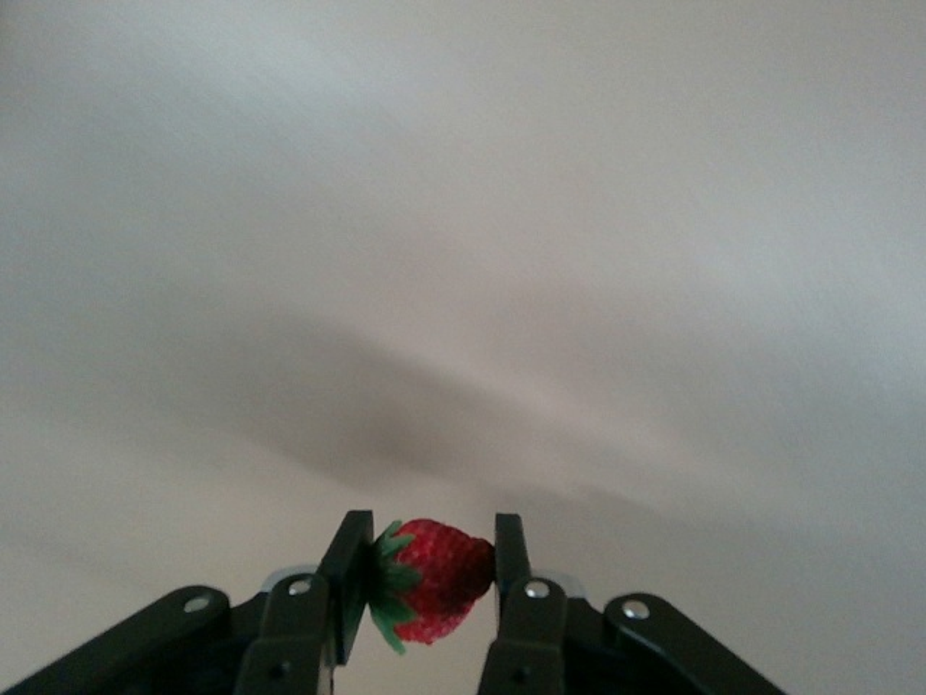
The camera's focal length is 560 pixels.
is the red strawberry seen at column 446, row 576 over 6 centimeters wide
No.

